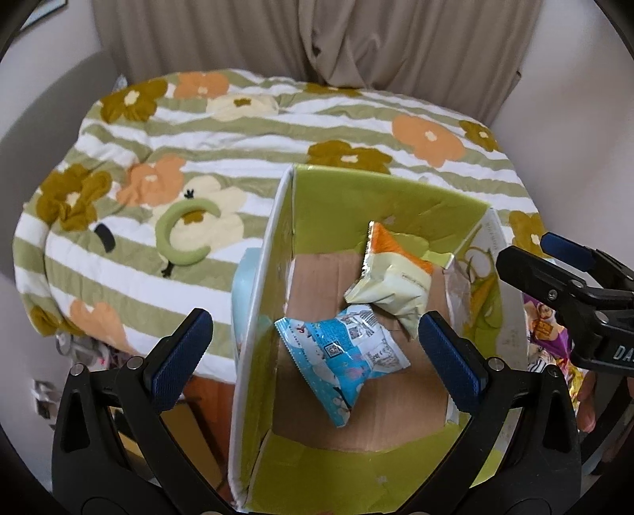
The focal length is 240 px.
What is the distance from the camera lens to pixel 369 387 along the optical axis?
0.246m

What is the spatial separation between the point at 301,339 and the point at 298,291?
0.305 ft

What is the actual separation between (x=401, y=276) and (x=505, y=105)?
4.693 ft

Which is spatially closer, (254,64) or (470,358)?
(470,358)

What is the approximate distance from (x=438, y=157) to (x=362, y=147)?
30.0 cm

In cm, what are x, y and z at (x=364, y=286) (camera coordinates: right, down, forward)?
(5.1, 4.6, 25.4)

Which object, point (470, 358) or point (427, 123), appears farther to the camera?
point (427, 123)

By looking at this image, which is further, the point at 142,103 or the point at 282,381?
the point at 142,103

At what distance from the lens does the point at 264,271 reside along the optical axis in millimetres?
179

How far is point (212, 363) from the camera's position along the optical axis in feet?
1.433

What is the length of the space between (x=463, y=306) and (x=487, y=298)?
0.151 ft

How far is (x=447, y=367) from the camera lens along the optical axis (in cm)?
7.7

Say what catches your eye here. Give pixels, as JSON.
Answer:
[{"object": "box", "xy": [258, 277]}]

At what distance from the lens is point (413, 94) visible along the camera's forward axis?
1051 mm

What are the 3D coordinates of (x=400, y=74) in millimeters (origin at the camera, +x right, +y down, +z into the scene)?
(427, -866, 980)

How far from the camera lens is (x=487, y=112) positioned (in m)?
1.018

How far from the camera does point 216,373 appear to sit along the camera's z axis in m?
0.427

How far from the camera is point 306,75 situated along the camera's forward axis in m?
0.932
